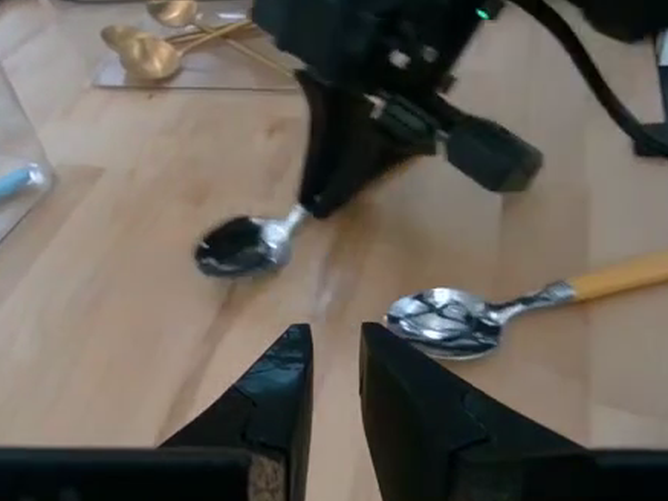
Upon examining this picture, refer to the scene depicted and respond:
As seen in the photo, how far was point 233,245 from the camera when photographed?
0.954ft

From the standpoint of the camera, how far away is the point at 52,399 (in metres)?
0.250

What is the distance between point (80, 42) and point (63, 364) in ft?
1.022

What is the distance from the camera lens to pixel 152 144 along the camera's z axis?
15.21 inches

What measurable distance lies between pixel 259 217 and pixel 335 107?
0.095 meters

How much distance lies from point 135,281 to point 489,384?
211 millimetres

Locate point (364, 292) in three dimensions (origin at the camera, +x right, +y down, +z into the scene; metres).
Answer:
(0.016, 0.024, 0.284)

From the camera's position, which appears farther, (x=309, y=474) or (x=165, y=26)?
(x=165, y=26)

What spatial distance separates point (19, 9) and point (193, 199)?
0.467 metres

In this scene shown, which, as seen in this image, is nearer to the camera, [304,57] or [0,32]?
[304,57]

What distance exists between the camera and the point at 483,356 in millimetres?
253

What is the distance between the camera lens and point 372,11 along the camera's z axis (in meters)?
0.202

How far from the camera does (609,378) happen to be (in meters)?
0.245

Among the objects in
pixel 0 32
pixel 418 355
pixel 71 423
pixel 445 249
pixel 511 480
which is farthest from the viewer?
pixel 0 32

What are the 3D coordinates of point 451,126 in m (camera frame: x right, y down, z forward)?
(0.053, -0.057, 0.236)

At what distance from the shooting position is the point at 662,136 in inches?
13.34

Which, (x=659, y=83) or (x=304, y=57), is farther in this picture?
(x=659, y=83)

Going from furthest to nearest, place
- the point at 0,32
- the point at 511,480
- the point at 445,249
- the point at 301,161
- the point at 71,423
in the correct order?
the point at 0,32
the point at 301,161
the point at 445,249
the point at 71,423
the point at 511,480

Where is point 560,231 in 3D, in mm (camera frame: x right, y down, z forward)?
(131, -11, 304)

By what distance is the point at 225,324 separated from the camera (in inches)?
10.83

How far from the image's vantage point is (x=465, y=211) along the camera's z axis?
0.319m

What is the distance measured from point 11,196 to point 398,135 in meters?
0.299

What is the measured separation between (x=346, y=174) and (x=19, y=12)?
1.835 ft
